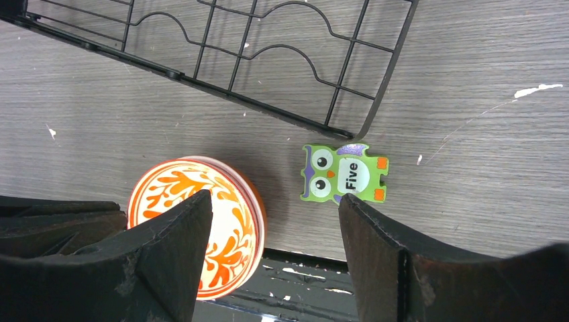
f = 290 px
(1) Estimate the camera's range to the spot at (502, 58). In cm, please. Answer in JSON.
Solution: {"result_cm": 20.8}
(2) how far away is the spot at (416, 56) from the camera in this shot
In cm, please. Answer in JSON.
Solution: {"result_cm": 22.6}
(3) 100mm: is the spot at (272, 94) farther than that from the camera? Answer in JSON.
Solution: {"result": true}
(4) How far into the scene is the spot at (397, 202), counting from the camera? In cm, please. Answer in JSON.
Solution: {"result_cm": 24.1}
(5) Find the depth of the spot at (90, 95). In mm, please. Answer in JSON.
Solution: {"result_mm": 337}
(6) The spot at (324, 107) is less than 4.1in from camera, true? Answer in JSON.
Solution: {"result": false}
